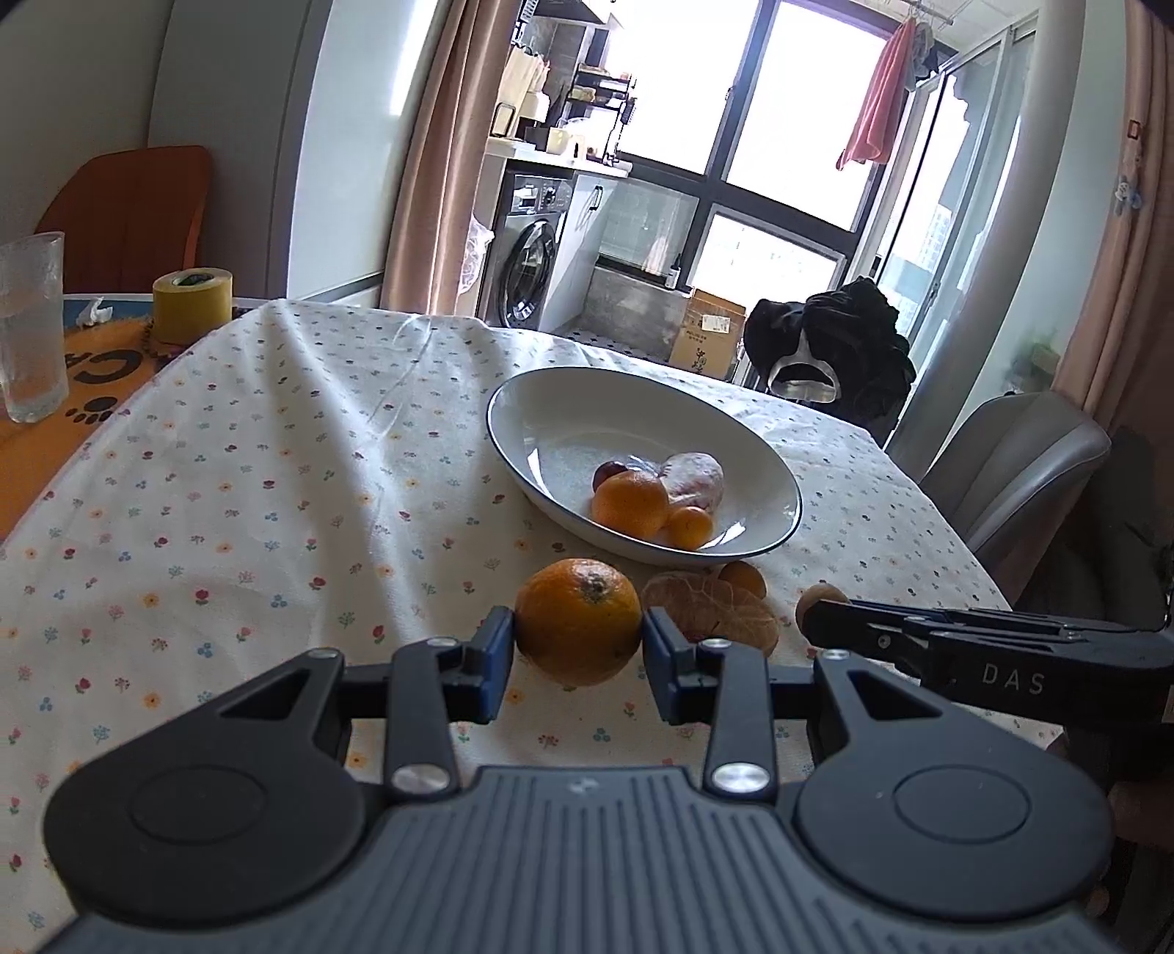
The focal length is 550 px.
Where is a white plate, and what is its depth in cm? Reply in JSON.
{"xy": [556, 422], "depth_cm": 37.5}
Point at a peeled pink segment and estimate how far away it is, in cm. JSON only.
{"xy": [695, 481], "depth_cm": 33.9}
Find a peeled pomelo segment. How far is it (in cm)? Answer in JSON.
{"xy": [706, 607], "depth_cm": 26.1}
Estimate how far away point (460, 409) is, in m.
0.390
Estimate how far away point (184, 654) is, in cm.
17.4
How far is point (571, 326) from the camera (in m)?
2.786
